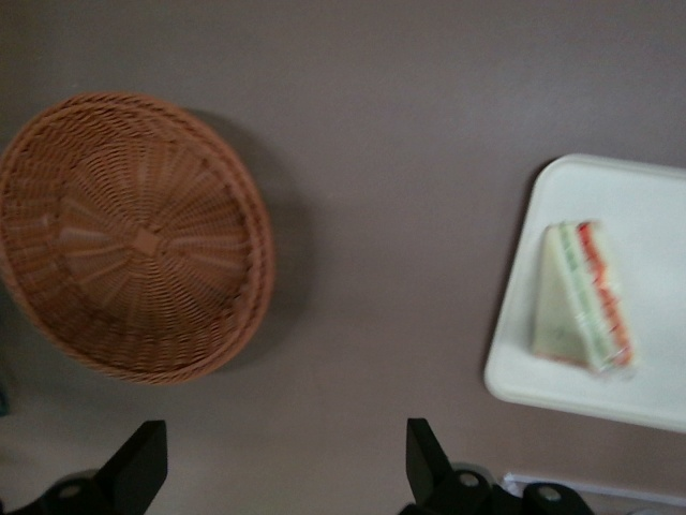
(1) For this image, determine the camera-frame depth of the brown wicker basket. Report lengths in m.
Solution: Approximately 0.444m.
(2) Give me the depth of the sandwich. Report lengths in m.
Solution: Approximately 0.406m.
